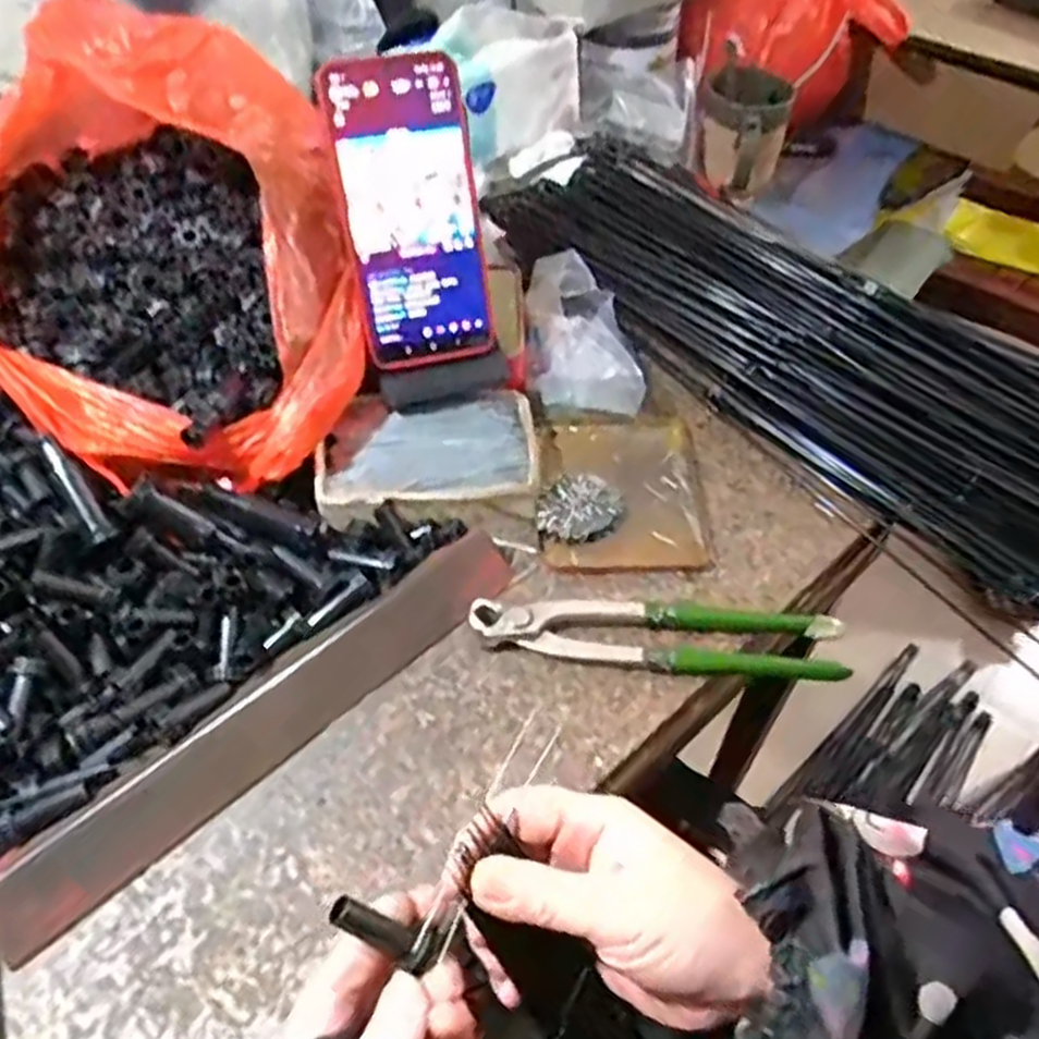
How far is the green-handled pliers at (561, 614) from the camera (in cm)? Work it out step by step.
Opposite edges: (469, 614), (837, 636)
Real size across the line of sight ≈ 19.6 cm
Size in the image = √((837 − 469)² + (636 − 614)²) = 369 px
Focal length ≈ 840 px
Depth = focal length × real size ÷ size in the image = 840 × 19.6 ÷ 369 = 44.6 cm
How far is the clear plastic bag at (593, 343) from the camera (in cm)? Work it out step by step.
Opposite edges: (573, 249), (573, 414)
Real size across the line of sight ≈ 11.2 cm
Size in the image = 414 − 249 = 165 px
Depth = focal length × real size ÷ size in the image = 840 × 11.2 ÷ 165 = 57.0 cm
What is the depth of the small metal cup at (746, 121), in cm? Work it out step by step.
Opposite edges: (753, 64), (720, 195)
Real size across the line of sight ≈ 12.8 cm
Size in the image = √((753 − 720)² + (195 − 64)²) = 135 px
Depth = focal length × real size ÷ size in the image = 840 × 12.8 ÷ 135 = 79.6 cm
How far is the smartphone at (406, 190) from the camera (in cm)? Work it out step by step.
Opposite edges: (381, 56), (446, 362)
Real size across the line of sight ≈ 17.8 cm
Size in the image = √((446 − 381)² + (362 − 56)²) = 313 px
Depth = focal length × real size ÷ size in the image = 840 × 17.8 ÷ 313 = 47.8 cm
